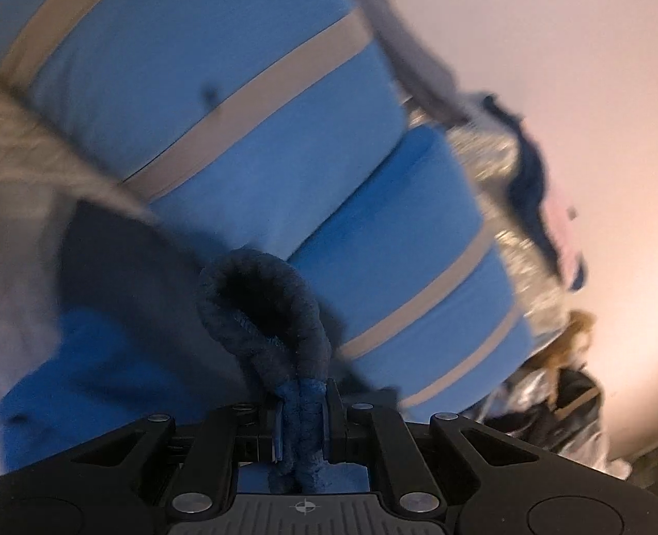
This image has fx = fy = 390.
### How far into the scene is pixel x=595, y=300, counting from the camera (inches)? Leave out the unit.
41.9

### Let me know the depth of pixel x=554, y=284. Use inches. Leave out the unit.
29.5

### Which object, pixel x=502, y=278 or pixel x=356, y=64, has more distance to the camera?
pixel x=502, y=278

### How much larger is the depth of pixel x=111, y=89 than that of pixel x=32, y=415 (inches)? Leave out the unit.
5.1

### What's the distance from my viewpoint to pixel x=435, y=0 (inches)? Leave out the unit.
22.1

